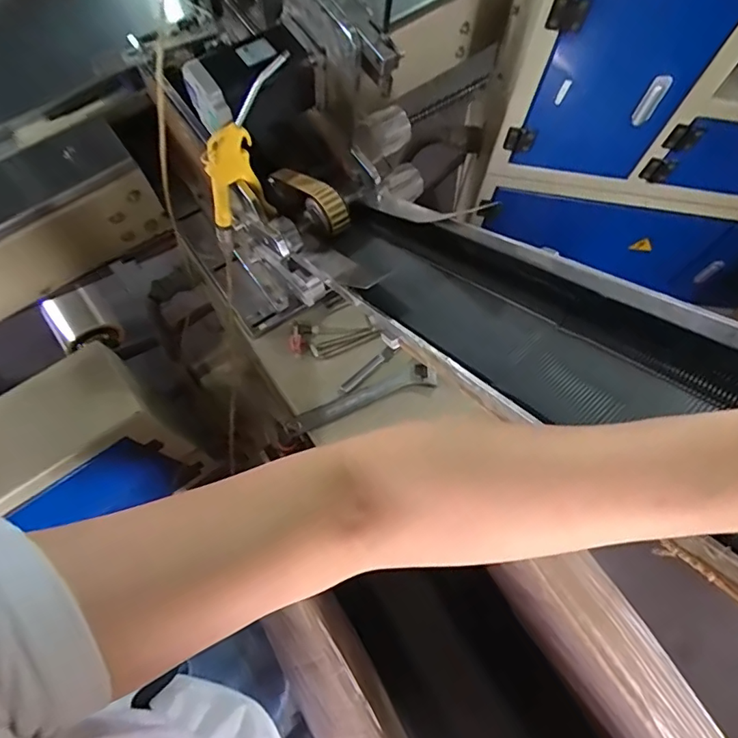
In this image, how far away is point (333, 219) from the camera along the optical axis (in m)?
0.679

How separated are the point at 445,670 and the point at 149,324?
1.028 m

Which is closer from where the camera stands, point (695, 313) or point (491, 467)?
point (491, 467)

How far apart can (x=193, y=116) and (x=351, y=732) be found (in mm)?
869

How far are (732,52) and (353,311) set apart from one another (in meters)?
0.660

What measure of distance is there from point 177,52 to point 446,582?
101.3 cm

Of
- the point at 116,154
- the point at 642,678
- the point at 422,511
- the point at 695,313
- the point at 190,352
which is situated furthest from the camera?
the point at 190,352

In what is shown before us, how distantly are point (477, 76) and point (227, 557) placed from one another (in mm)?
1619

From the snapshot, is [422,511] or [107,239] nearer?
[422,511]

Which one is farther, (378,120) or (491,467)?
(378,120)

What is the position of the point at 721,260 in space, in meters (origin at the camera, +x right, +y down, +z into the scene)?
(0.771, -0.239, 1.153)

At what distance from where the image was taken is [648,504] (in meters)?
0.248

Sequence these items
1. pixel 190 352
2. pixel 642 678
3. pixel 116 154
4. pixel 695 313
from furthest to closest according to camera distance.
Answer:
pixel 190 352 > pixel 116 154 > pixel 642 678 > pixel 695 313

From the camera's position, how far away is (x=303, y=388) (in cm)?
85.8

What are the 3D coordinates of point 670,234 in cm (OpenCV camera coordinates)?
(64.1, -28.8, 112.3)

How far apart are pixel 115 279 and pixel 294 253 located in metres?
0.865

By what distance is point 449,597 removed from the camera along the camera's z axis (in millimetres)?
1017

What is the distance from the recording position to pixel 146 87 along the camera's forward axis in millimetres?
841

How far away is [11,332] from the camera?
45.46 inches

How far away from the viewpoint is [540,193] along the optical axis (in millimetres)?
1074

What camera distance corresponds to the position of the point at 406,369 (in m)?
0.850

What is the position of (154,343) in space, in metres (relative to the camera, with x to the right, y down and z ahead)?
(-0.479, -0.057, 1.178)

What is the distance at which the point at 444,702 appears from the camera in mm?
965
